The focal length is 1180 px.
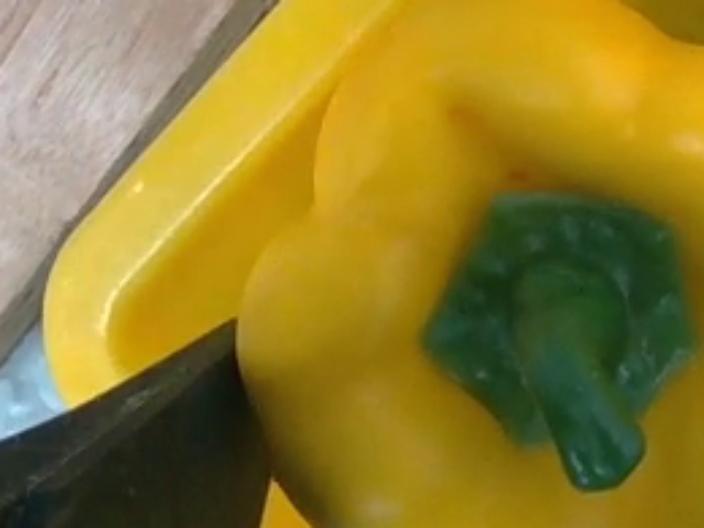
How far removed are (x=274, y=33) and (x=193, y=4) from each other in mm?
64

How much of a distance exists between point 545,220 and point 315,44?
0.138ft

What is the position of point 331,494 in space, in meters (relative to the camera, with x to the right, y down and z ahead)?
(-0.001, 0.023, 0.124)

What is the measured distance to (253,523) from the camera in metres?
0.142

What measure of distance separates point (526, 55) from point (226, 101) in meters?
0.048

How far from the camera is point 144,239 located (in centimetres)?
15.6

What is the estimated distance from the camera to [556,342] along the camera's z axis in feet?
0.349

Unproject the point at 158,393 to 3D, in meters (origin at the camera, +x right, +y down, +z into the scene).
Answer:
(-0.018, 0.012, 0.122)

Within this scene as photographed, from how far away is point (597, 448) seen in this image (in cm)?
10.1

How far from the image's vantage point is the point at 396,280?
11.9 cm

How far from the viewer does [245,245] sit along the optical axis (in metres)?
0.158

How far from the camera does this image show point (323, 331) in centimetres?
12.0

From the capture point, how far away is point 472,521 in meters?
0.120

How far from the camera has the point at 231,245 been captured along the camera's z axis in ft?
0.516

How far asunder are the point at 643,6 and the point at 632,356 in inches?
3.37

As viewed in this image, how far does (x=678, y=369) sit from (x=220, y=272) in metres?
0.068

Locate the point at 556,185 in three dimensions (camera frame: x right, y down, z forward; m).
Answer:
(0.020, -0.008, 0.115)
